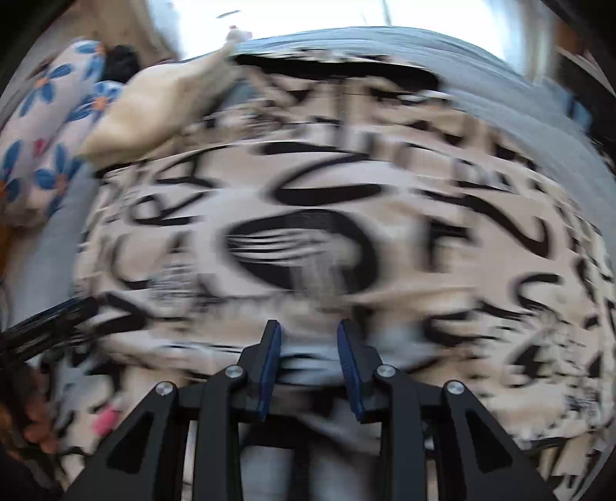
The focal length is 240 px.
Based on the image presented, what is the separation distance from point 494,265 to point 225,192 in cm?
20.8

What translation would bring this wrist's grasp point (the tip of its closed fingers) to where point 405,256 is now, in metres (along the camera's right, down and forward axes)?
(0.057, -0.042, 0.001)

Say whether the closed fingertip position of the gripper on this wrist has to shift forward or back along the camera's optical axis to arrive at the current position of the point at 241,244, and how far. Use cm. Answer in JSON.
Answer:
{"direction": "forward", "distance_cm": 2.4}

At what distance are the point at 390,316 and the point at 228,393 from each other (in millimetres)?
87

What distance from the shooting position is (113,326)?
0.430 feet

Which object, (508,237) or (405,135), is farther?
(405,135)

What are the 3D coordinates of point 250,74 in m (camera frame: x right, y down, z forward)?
(-0.075, -0.251, 0.229)

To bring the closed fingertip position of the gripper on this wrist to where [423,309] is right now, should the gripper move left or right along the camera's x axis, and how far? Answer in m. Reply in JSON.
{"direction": "right", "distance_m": 0.061}

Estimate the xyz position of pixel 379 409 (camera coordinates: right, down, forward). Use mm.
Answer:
(23, 45, 61)

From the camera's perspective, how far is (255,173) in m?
0.185

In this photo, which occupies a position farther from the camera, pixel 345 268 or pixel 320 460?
pixel 345 268

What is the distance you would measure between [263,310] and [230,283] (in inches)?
1.19

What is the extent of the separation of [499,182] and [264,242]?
205mm

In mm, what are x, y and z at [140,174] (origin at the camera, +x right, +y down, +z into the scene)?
(-216, -117, 231)

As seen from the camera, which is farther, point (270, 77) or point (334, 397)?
point (270, 77)

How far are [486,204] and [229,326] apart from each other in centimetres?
20.0

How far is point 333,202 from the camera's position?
0.157 meters

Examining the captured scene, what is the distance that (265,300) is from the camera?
0.132m

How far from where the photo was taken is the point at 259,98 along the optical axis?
227mm

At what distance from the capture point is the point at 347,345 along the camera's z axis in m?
0.094

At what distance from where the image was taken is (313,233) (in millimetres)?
148

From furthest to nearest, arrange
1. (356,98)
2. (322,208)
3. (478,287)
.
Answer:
1. (356,98)
2. (322,208)
3. (478,287)

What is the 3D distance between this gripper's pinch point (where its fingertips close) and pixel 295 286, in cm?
2.6

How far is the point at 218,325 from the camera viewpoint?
128mm

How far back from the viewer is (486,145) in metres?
0.167

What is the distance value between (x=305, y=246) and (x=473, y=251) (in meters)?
0.110

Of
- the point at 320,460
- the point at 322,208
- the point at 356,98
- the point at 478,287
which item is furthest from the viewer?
the point at 356,98
